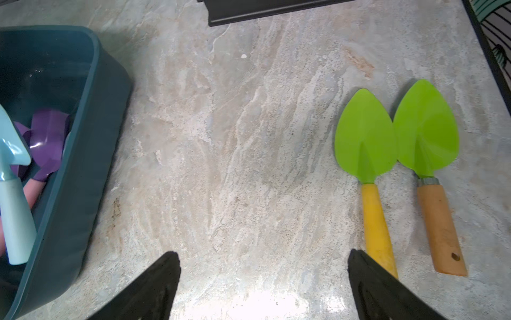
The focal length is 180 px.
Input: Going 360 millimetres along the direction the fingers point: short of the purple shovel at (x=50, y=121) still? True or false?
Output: False
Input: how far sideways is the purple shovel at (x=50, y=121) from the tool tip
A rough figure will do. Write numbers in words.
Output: Left three hundred six millimetres
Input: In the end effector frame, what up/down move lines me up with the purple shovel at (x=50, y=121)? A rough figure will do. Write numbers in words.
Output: Up seventeen millimetres
